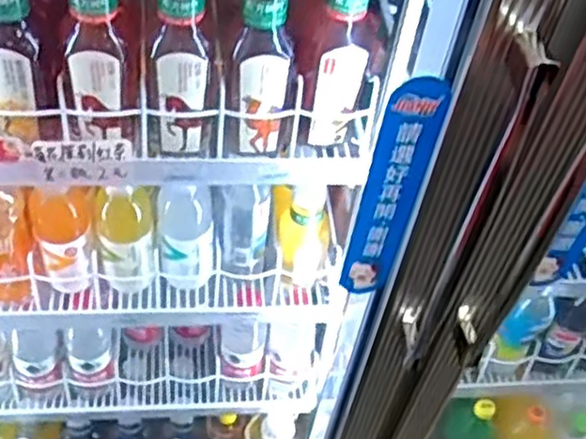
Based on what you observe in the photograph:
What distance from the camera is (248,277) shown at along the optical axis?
932 mm

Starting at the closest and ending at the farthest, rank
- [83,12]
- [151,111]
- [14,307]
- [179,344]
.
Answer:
[83,12], [151,111], [14,307], [179,344]

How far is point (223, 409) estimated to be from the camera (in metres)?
1.123

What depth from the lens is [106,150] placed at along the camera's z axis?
0.689 meters

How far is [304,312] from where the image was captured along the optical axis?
947 millimetres

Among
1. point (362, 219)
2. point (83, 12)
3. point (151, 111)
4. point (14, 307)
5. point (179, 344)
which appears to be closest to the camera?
point (362, 219)

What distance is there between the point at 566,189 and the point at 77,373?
29.44 inches

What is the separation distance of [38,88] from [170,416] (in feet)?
2.032

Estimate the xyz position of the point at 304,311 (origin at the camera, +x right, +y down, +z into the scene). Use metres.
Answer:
(0.015, 0.120, 0.946)

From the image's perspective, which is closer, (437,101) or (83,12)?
(437,101)

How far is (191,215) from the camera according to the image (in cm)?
87.4

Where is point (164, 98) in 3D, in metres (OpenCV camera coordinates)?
(-0.119, -0.112, 0.683)

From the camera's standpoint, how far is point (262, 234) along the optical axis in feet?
2.988

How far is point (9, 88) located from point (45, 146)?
6.0cm

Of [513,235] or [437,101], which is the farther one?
[513,235]

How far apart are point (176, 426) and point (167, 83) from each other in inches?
26.71

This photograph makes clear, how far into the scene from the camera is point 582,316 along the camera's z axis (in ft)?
3.503

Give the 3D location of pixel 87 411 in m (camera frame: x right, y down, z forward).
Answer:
(-0.308, 0.288, 1.079)

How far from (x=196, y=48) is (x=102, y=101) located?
9.9 centimetres

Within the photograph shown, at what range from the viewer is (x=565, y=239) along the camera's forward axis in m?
0.593

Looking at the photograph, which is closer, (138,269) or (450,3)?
(450,3)

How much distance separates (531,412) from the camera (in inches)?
47.42

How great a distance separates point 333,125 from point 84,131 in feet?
0.792
